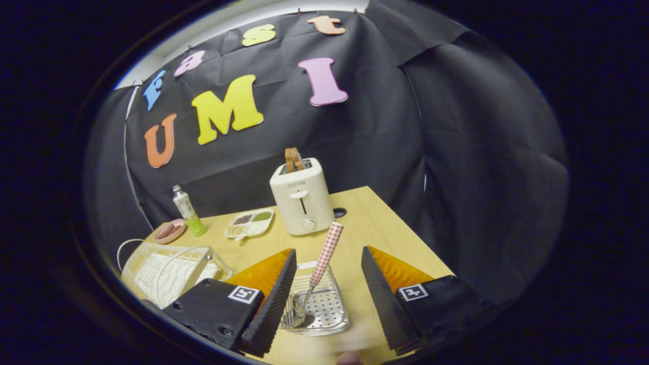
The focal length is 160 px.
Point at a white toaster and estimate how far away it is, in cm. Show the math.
Position in the image: (298, 186)
Edge pixels: (276, 204), (327, 190)
Apparent span = √((327 - 276)² + (204 - 190)²) = 53 px
True span ≈ 12.3 cm
Distance = focal length · true span / apparent span = 160 · 12.3 / 53 = 37.1 cm
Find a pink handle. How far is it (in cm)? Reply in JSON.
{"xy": [334, 232], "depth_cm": 15.3}
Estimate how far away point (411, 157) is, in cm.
71.9
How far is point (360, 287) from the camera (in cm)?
21.0
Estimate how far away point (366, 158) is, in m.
0.710
